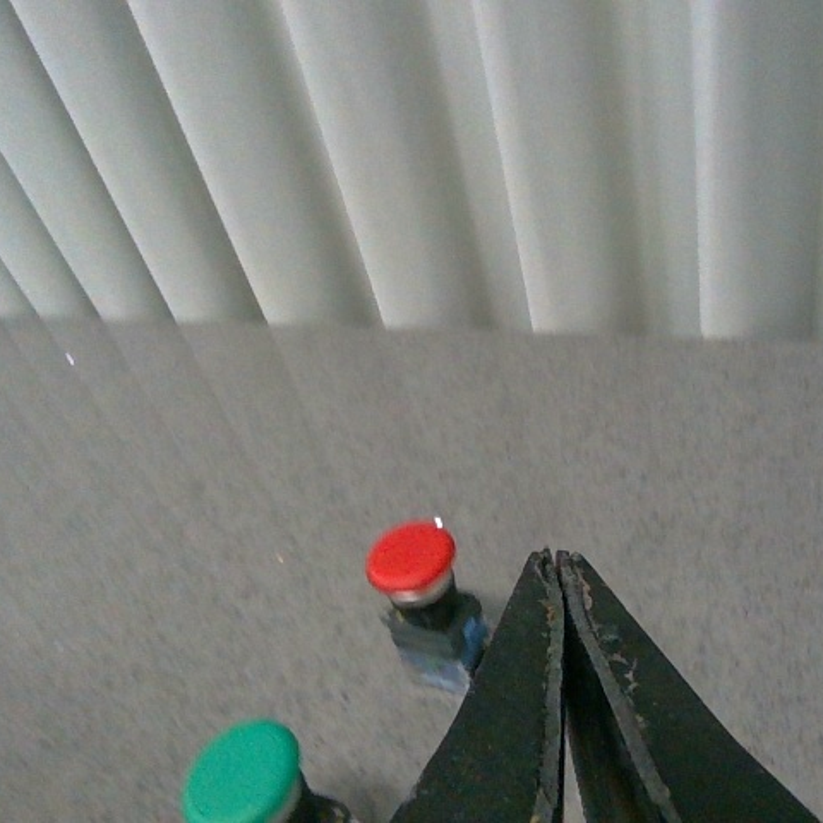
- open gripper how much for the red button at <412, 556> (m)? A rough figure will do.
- Something like 0.04 metres.
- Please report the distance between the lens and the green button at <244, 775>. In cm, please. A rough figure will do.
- It's 22 centimetres away.
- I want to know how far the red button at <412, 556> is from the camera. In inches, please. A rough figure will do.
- Roughly 11 inches.
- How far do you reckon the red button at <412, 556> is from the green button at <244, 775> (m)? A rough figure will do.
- Looks like 0.10 metres.
